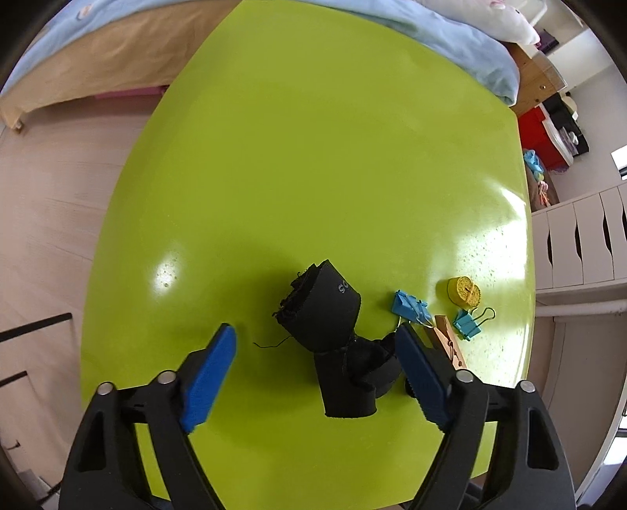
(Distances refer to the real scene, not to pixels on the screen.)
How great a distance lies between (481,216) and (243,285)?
21.4cm

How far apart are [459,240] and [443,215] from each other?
0.082ft

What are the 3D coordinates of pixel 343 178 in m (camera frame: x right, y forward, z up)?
(0.018, 0.153, 0.058)

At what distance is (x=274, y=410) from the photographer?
123 mm

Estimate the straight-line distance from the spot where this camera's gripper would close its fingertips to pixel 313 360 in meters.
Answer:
0.02

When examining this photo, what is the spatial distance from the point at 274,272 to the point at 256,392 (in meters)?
0.07

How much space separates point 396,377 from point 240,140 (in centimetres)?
17.3

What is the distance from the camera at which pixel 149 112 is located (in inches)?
18.86

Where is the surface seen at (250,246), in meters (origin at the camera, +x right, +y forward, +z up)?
(-0.037, 0.133, 0.011)

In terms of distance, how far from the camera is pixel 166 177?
12.4cm

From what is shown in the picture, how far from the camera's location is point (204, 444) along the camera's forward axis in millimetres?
108

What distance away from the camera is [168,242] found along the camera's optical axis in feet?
0.40

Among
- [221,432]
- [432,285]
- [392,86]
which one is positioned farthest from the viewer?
[392,86]

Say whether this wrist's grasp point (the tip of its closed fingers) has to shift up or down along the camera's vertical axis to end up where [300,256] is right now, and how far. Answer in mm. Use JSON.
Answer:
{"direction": "up", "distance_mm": 40}

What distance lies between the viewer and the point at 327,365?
110 millimetres

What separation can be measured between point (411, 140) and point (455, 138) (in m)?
0.07

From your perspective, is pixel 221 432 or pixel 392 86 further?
pixel 392 86

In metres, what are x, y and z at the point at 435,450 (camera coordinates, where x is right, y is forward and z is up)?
(0.104, 0.145, -0.160)

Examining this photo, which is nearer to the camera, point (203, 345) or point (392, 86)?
point (203, 345)

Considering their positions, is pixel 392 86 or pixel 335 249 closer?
pixel 335 249

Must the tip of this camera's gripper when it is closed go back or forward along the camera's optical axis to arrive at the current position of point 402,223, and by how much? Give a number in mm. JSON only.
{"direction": "forward", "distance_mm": 30}

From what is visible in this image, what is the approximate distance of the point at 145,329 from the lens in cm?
11.0

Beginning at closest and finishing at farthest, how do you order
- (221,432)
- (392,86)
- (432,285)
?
(221,432) → (432,285) → (392,86)

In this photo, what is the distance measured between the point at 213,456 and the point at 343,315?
126mm

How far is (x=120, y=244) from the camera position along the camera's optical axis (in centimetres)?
11.3

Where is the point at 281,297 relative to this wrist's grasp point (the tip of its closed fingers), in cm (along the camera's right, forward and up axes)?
(-1.9, 0.3, 1.7)

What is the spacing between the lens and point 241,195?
13.5 cm
